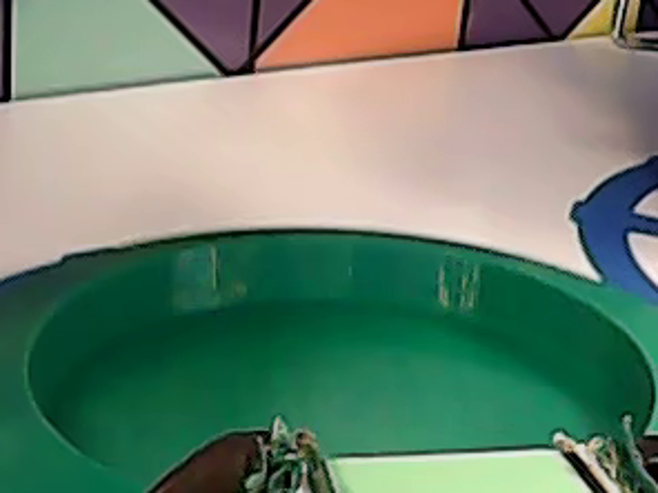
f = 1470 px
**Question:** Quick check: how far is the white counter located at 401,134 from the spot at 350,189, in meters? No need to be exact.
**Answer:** Just about 0.03 m.

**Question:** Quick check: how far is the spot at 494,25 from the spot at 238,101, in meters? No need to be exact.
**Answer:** Just about 0.08 m.

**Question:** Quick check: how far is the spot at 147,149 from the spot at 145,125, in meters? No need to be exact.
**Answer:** Just about 0.01 m.

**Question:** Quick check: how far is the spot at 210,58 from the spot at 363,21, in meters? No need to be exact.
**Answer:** Just about 0.04 m.

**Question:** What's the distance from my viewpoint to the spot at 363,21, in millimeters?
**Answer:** Estimated at 330 mm.

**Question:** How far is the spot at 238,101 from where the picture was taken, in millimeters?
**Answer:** Roughly 307 mm from the viewpoint.

